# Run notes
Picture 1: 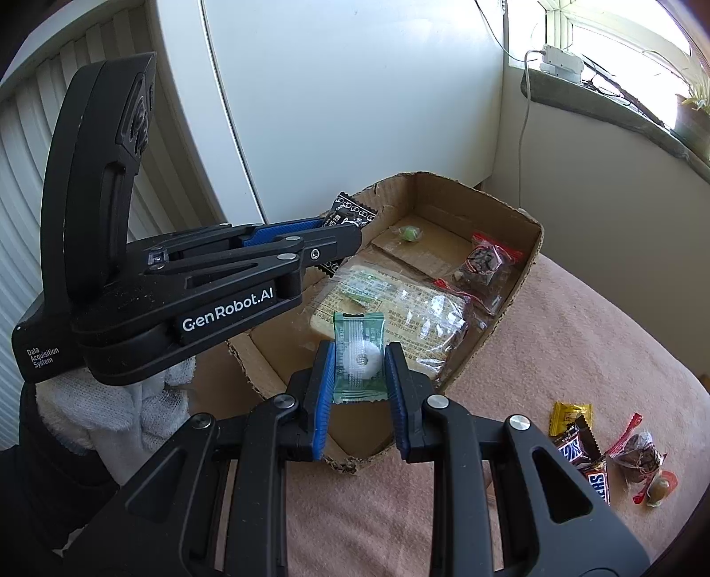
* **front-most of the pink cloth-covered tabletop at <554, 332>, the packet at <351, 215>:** The packet.
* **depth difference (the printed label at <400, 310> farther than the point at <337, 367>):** 2.7 inches.
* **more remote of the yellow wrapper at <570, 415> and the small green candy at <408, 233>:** The small green candy.
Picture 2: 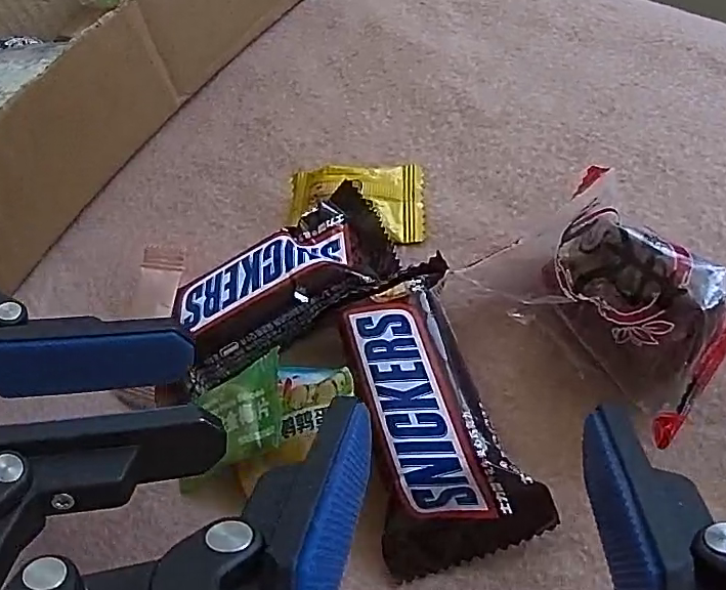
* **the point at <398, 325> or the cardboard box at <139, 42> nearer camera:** The point at <398, 325>.
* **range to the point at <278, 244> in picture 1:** 4.4 inches.
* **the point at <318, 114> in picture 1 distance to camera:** 10.2 inches.
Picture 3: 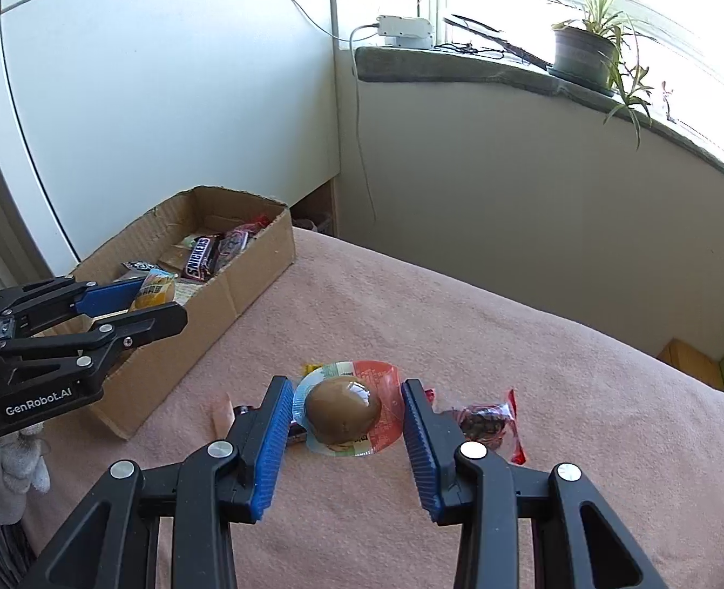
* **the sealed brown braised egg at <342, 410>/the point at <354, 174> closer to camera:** The sealed brown braised egg at <342, 410>.
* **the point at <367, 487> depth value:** 7.3 inches.
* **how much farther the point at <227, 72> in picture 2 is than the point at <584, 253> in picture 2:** 5.2 inches.
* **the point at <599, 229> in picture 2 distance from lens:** 5.4 inches.
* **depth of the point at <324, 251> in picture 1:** 5.1 inches.
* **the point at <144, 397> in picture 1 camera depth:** 3.6 inches.
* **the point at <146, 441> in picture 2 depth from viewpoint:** 4.9 inches.
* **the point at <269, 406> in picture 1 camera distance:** 2.9 inches.
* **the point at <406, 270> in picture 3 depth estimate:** 13.0 inches.
